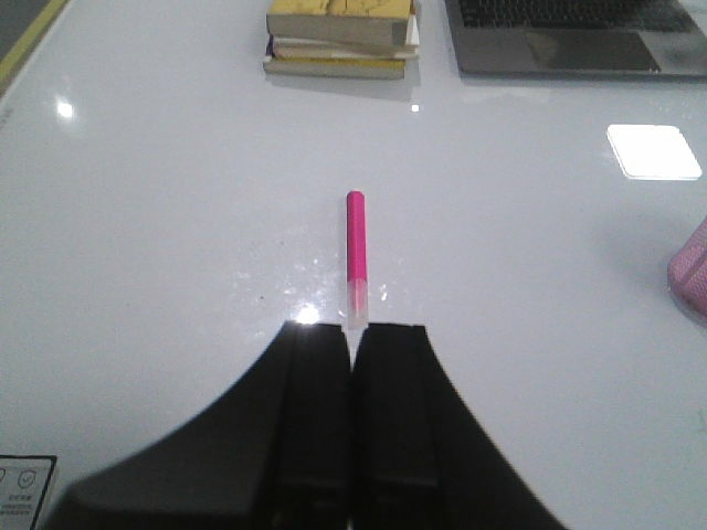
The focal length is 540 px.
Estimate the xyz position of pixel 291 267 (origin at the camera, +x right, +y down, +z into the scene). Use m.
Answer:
(-0.049, 0.021, 0.423)

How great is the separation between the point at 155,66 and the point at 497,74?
0.372 metres

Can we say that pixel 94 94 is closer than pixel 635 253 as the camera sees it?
No

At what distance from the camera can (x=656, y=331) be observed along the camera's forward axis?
39.3cm

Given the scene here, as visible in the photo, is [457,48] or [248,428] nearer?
[248,428]

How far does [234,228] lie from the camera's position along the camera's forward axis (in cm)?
44.7

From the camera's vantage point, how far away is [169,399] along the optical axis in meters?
0.353

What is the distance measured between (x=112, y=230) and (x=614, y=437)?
15.66 inches

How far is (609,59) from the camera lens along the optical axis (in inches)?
23.69

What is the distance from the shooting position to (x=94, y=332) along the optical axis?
1.258 ft

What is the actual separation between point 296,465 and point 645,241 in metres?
0.448

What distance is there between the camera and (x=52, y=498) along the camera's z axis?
312 millimetres

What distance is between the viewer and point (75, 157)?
49.8 cm

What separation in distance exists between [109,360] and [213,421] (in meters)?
0.329

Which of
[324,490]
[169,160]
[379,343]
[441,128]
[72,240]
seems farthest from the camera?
[441,128]

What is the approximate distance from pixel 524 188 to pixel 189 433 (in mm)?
450

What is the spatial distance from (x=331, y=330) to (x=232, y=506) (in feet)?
0.185

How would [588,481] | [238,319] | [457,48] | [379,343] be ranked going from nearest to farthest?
[379,343]
[588,481]
[238,319]
[457,48]

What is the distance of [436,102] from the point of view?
56.3cm

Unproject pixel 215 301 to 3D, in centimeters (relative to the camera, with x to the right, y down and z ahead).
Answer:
(-10.2, 4.5, 40.1)

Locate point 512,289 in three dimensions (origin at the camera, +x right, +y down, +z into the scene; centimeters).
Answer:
(12.0, 3.8, 41.4)

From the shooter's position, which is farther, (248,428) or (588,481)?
(588,481)

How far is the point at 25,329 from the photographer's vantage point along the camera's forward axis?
384 mm
